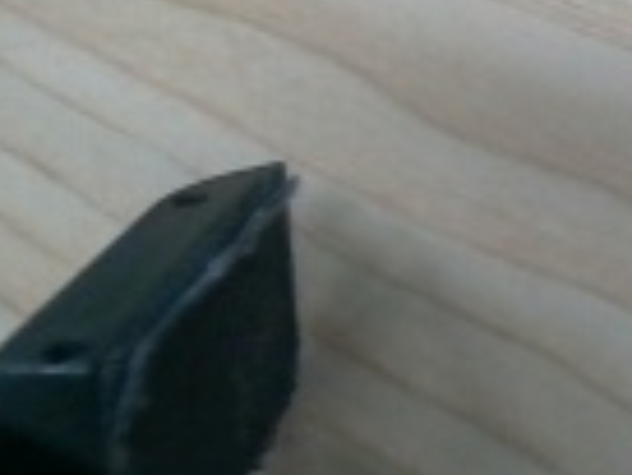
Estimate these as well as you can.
Could you check which is nearer to the camera, point <53, 172> or point <565, 449>? point <565, 449>
Give the depth of point <403, 362> relative to the camera. Round it. 0.11 meters
Is point <251, 57> less than 0.07 meters away from where the picture was taken? no
Judge whether point <43, 131> lies more than 0.09 meters away from the camera. yes
